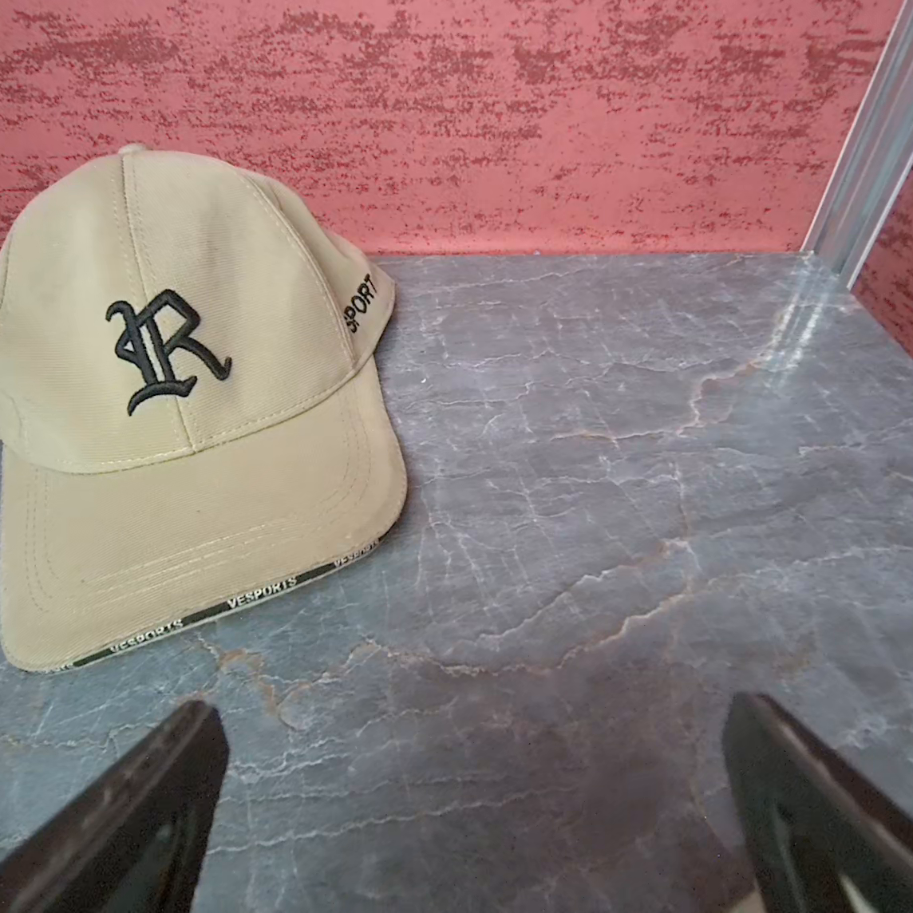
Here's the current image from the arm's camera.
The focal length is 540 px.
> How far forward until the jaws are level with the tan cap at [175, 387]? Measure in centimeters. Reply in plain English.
Close to 13.9 cm.
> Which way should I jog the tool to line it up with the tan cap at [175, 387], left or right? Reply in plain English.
I'm going with left.
